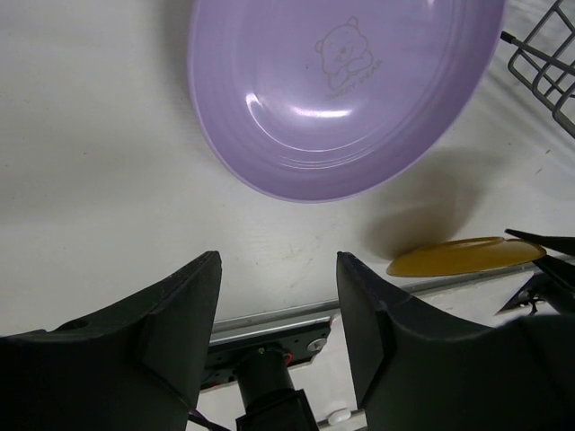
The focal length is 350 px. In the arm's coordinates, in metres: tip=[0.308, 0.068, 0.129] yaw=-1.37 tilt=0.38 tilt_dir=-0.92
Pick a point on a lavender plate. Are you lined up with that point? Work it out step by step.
Lavender plate: at (320, 96)
Going straight down, the gripper lands at: (230, 157)
Gap right in the picture: about 0.067 m
Gap up in the picture: about 0.019 m
Picture right, in the arm's axes = (cos(yaw), sin(yaw)) = (cos(-1.37), sin(-1.37)) = (0.199, -0.980)
Picture up, in the arm's axes = (-sin(yaw), cos(yaw)) = (0.980, 0.199)
Move = gap right * picture right + gap up * picture up = 0.067 * (0.199, -0.980) + 0.019 * (0.980, 0.199) = (0.032, -0.062) m
Target = tip + move = (0.308, 0.068) + (0.032, -0.062) = (0.340, 0.006) m
Distance to move = sqrt(0.032^2 + (-0.062)^2) = 0.070 m
Lined up (within 0.02 m)? 0.070 >= 0.02, so no
